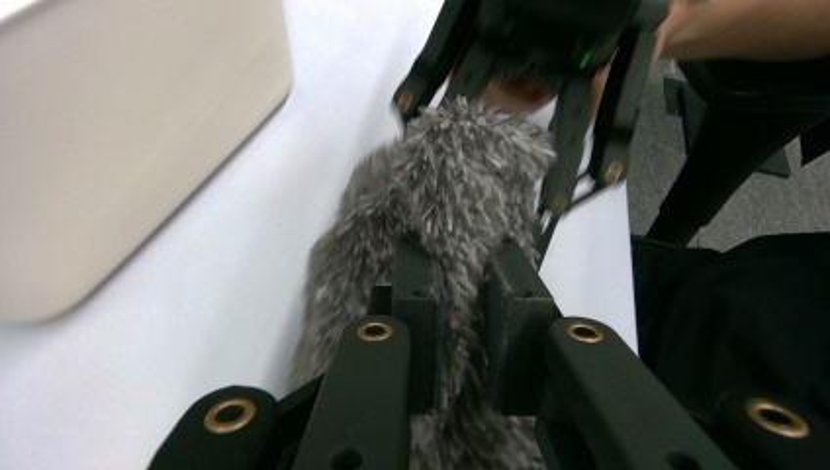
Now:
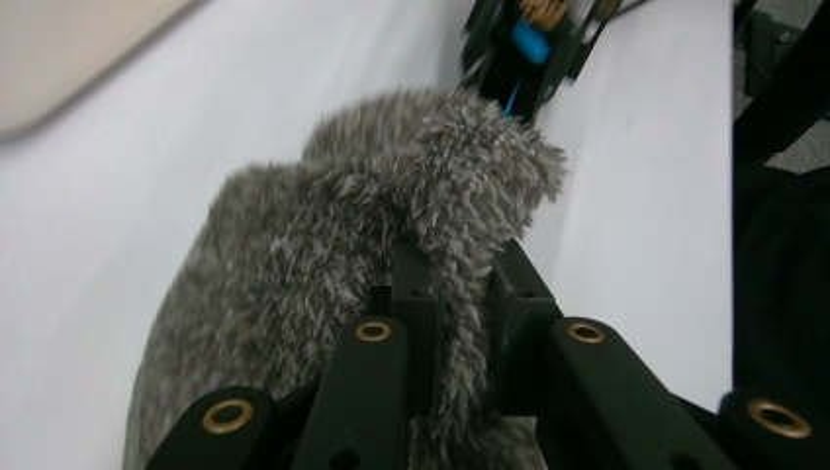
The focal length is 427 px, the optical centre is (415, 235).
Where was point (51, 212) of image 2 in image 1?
[95, 372]
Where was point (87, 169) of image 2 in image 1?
[122, 332]
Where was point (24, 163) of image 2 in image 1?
[72, 332]
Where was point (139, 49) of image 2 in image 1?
[160, 225]
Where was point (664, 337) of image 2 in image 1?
hidden
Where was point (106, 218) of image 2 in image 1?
[139, 373]
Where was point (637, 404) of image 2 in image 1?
on the gripper
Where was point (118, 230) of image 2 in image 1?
[149, 382]
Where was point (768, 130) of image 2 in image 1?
[690, 210]
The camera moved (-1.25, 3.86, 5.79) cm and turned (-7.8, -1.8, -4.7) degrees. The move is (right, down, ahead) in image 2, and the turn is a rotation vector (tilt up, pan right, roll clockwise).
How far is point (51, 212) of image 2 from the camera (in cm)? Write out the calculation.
In image 1: (95, 372)
Lens distortion: small
With the camera's turn undone = (95, 372) rotated by (7.8, 1.8, 4.7) degrees = (117, 284)
Parallax in y = 284 - 212 = 72 px
Pixels from centre = 284 - 235 = 49 px
Depth = (focal length × move down - pixels from centre × move ahead) / parallax = (427 × 3.86 - 49 × 5.79) / 72 = (1648.22 - 283.71) / 72 = 1364.51 / 72 = 19.0 cm
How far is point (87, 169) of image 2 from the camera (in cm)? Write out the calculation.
In image 1: (122, 332)
Lens distortion: small
With the camera's turn undone = (122, 332) rotated by (7.8, 1.8, 4.7) degrees = (142, 248)
Parallax in y = 248 - 169 = 79 px
Pixels from centre = 248 - 235 = 13 px
Depth = (focal length × move down - pixels from centre × move ahead) / parallax = (427 × 3.86 - 13 × 5.79) / 79 = (1648.22 - 75.27) / 79 = 1572.95 / 79 = 19.9 cm
